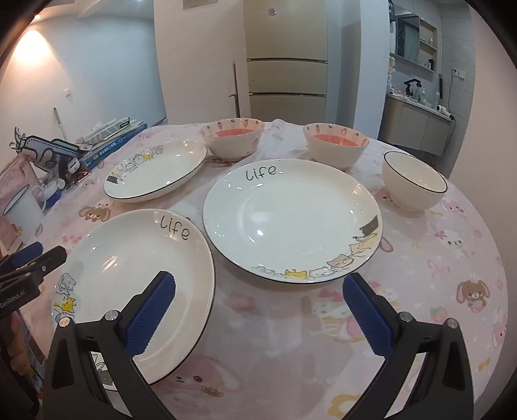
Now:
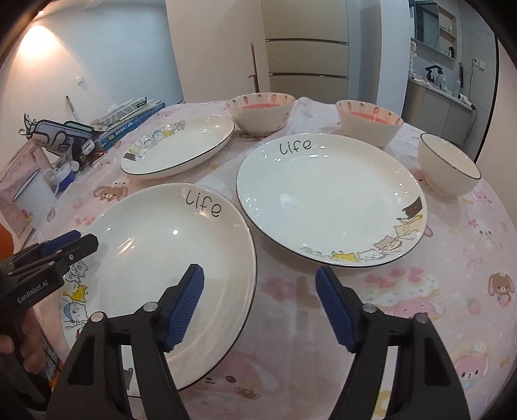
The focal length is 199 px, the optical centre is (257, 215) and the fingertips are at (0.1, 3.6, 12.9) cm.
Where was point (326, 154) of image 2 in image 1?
[290, 178]
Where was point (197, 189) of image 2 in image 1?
[169, 215]
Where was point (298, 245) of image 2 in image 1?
[253, 265]
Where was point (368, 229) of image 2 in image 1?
[324, 248]
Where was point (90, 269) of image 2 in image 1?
[78, 284]
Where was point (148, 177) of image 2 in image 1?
[128, 201]
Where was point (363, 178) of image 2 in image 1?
[324, 200]
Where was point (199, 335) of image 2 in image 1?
[168, 340]
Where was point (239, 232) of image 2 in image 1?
[203, 254]
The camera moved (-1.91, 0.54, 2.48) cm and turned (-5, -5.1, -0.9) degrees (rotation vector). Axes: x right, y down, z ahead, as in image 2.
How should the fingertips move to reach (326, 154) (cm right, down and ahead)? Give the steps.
Match in image 1: (290, 178)
Lens distortion: too large to triangulate
Estimated depth: about 24.6 cm
Right of the camera: about 9.2 cm
Down from the camera: about -8.2 cm
Offset = (right, down, depth) - fingertips = (9.2, -8.2, 24.6) - (0.1, 3.6, 12.9) = (9.1, -11.8, 11.7) cm
Would closing now pinch that exact spot? no
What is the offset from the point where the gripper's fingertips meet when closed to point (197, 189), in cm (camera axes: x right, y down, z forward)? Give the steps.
Match in image 1: (169, 215)
Lens distortion: small
Without the rotation = (169, 215) rotated by (5, 5.1, 0.9) degrees = (189, 197)
Parallax in x = 189 - 197 = -8 px, too small to triangulate
Estimated depth: about 18.7 cm
Right of the camera: about -5.9 cm
Down from the camera: about -2.5 cm
Offset = (right, down, depth) - fingertips = (-5.9, -2.5, 18.7) - (0.1, 3.6, 12.9) = (-6.0, -6.1, 5.8) cm
Would closing now pinch that exact spot? no
